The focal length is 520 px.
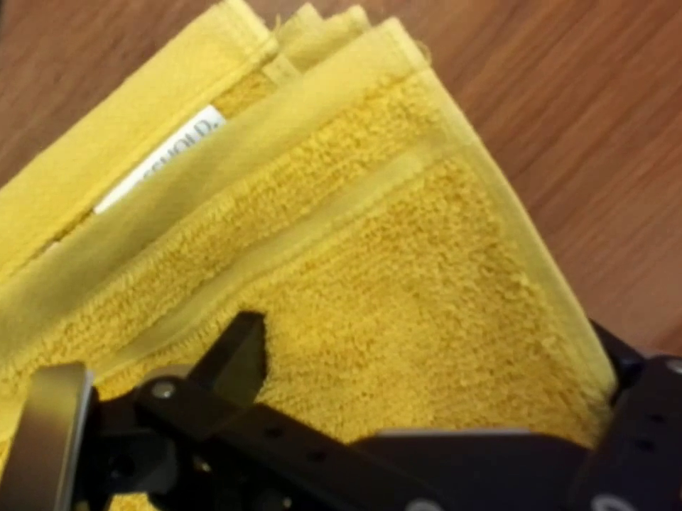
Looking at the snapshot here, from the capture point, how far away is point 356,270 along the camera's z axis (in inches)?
5.98

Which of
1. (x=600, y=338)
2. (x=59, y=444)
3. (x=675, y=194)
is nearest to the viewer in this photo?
(x=59, y=444)

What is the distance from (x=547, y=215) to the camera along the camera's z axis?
0.594 feet

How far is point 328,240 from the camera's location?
0.149m

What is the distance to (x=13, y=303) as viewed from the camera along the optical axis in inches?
5.83

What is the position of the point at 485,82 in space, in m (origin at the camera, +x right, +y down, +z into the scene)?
(0.046, -0.056, 0.172)

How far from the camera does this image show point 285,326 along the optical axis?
0.155 metres

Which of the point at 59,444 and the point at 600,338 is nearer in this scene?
the point at 59,444

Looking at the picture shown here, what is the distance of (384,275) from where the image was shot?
0.502 feet

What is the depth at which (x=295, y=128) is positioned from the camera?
141 mm

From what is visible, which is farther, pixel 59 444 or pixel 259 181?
pixel 259 181

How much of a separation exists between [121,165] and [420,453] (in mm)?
111

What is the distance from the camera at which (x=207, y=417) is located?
0.099m

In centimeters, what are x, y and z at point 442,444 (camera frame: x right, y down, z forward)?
(1.8, 3.4, 9.4)

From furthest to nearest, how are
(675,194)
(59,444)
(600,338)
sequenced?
(675,194) > (600,338) > (59,444)

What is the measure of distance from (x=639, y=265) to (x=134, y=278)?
0.549 ft

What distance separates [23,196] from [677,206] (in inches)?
8.28

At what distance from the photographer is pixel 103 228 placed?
0.144m

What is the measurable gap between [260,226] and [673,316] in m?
0.150

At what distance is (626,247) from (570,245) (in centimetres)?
2.0

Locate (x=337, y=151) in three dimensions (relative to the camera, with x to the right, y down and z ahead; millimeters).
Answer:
(-1, -28, 142)
